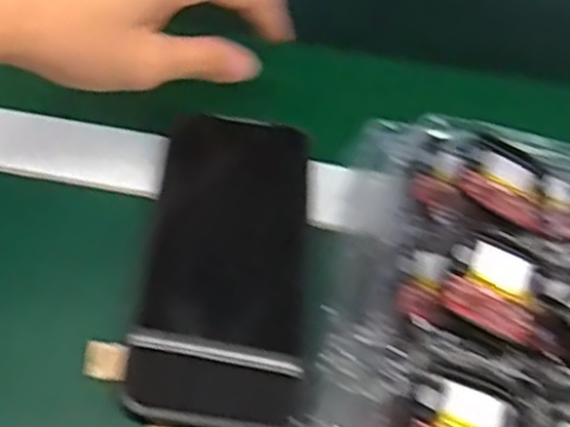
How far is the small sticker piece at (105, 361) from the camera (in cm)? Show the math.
Endpoints: (83, 361), (127, 361)
Real size ≈ 2.0 cm
Size in pixels = 127 - 83 = 44 px
Focal length ≈ 750 px
Depth = focal length × real size / size in pixels = 750 × 2.0 / 44 = 34.1 cm
